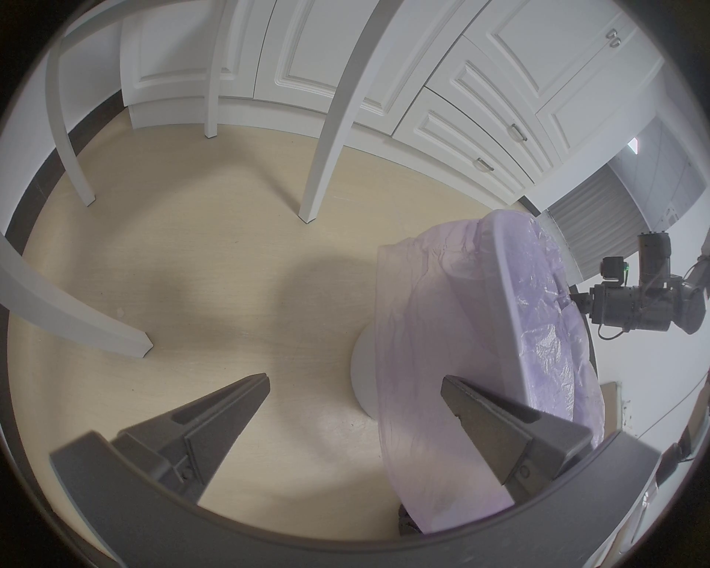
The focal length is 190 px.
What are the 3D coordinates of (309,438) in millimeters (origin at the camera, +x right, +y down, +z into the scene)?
(-58, 203, 206)

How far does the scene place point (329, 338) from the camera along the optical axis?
27.6cm

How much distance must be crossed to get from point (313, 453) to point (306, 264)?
28.1cm

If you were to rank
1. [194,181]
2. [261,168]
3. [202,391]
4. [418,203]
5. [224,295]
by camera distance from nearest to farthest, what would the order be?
[202,391], [224,295], [194,181], [261,168], [418,203]

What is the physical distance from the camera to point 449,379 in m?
0.085

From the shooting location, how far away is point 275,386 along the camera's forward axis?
22.1 centimetres

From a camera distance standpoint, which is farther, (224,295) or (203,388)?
(224,295)

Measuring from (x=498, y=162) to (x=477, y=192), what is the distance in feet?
0.597

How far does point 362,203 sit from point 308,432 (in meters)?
0.453

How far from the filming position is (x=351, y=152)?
20.42 inches

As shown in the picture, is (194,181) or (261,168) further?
(261,168)

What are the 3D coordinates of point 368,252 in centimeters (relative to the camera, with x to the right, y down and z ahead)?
(2.8, -6.3, 37.4)

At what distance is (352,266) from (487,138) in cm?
67.3

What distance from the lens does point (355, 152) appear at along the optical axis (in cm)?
52.5

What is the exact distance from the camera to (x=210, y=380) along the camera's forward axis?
19.0cm

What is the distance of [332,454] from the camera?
0.207 metres

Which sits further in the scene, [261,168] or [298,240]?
[261,168]

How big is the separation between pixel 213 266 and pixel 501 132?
88.9 cm

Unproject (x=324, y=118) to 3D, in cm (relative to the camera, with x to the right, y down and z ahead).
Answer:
(-8.2, -46.2, 42.7)

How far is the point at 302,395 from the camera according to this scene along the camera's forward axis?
22.8 cm

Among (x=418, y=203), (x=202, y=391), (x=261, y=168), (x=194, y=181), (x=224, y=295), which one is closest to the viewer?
(x=202, y=391)

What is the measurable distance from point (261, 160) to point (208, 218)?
0.203m

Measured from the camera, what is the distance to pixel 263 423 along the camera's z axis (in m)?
0.195
